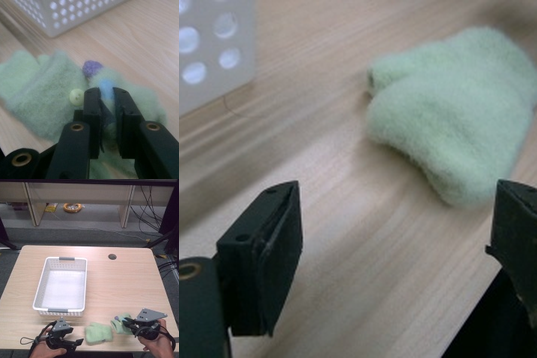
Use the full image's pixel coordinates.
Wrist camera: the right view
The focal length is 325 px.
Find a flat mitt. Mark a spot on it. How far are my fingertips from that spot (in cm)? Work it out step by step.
Where the fingertips would meet: pixel (400, 200), depth ~ 11.4 cm
Flat mitt: pixel (460, 118), depth ~ 14.0 cm
Forward = object depth - fingertip depth = 14.0 - 11.4 = 2.6 cm
Right of the fingertips ~ 2.8 cm
Down from the fingertips ~ -3.4 cm
Straight-line distance = sqrt(forward**2 + right**2 + down**2) = sqrt(2.6**2 + 2.8**2 + (-3.4)**2) = 5.1 cm
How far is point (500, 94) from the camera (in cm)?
15.5
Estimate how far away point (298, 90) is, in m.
0.158
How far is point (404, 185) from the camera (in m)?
0.148
